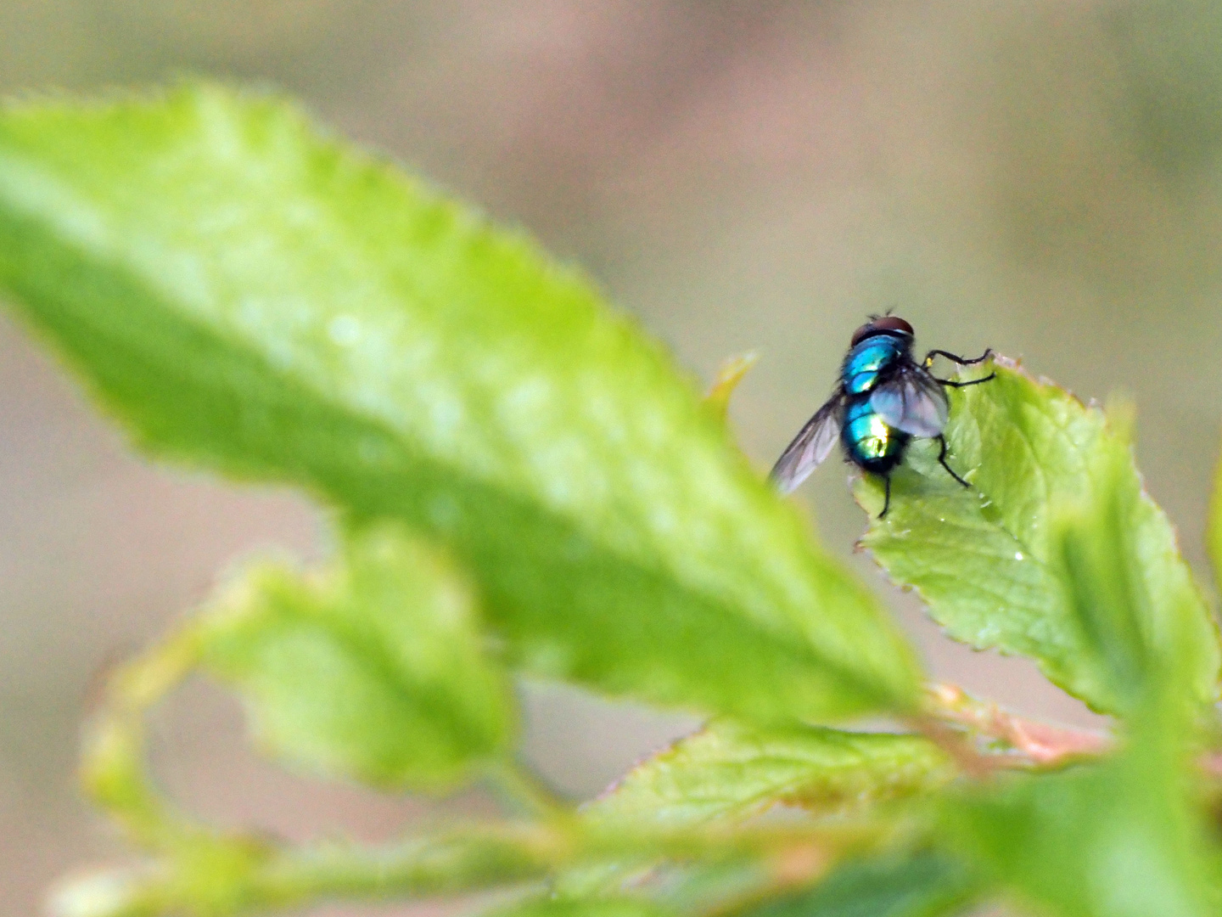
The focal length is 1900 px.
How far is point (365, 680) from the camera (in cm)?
5.2
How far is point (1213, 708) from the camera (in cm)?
6.4
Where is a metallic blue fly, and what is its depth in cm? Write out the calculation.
Location: (877, 408)
Opposite edges: (781, 492), (986, 350)
Apparent size = √((986 - 781)² + (492 - 350)²) = 249 px
Actual size ≈ 1.3 cm
Depth = focal length · actual size / apparent size = 1900 · 1.3 / 249 = 9.9 cm
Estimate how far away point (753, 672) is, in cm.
5.4
